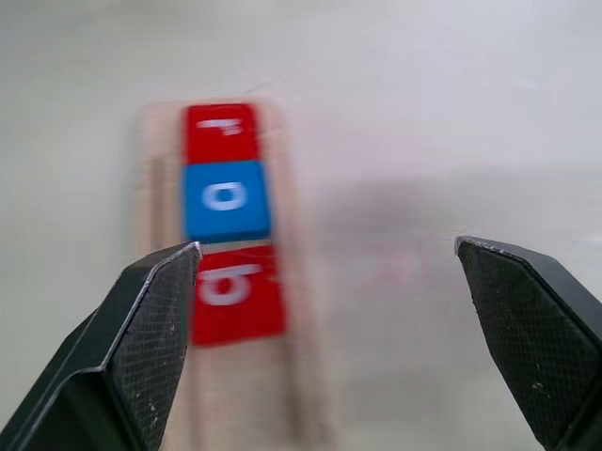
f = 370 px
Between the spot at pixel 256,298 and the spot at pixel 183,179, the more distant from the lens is the spot at pixel 183,179.
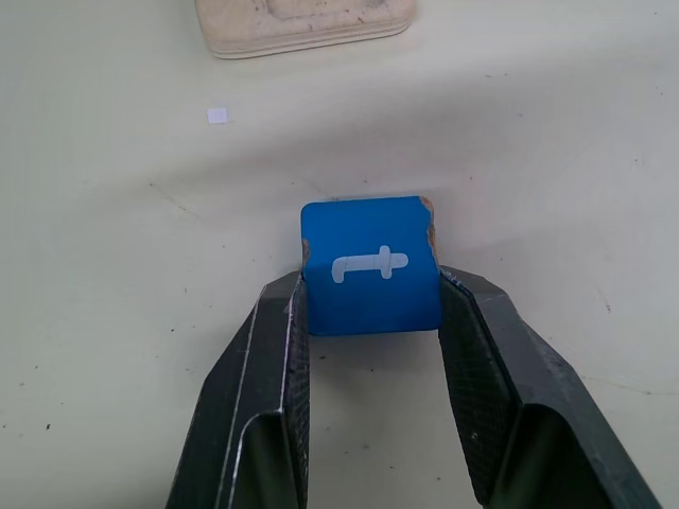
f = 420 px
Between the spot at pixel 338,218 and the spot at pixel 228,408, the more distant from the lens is the spot at pixel 338,218.
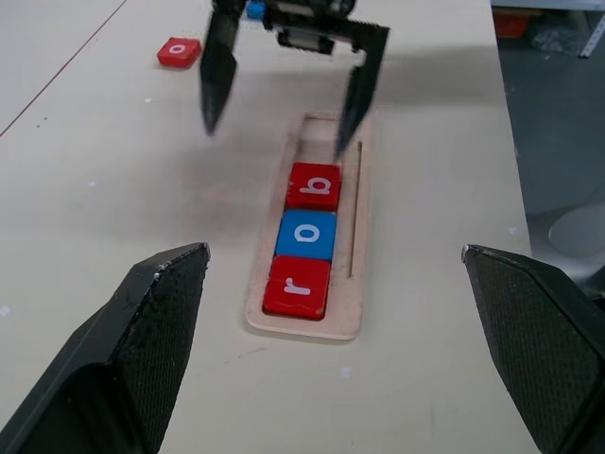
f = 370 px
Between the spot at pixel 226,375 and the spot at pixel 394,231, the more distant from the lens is the spot at pixel 394,231.
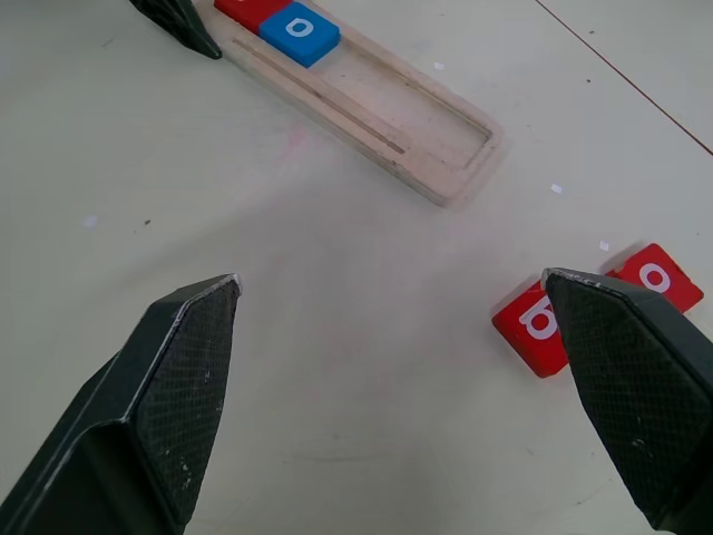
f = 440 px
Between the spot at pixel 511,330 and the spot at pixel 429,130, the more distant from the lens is the spot at pixel 429,130.
